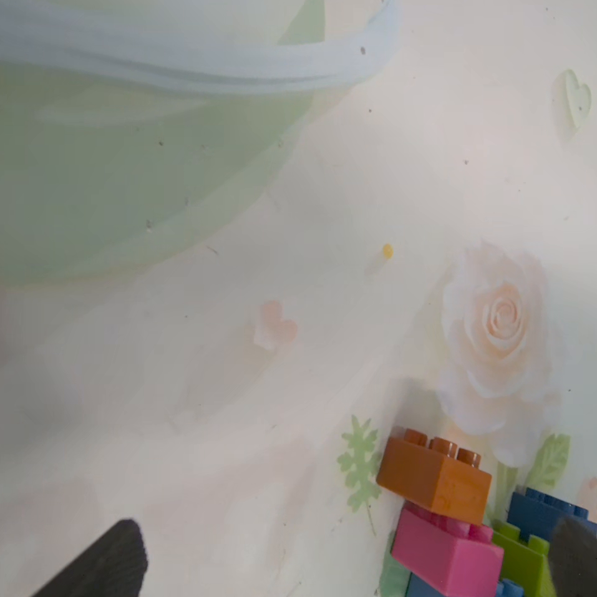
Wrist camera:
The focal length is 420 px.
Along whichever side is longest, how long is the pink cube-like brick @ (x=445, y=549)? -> It's 44 millimetres long.
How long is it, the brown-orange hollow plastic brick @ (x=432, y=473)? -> I'd say 43 millimetres.
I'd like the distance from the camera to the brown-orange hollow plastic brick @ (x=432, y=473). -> About 158 millimetres from the camera.
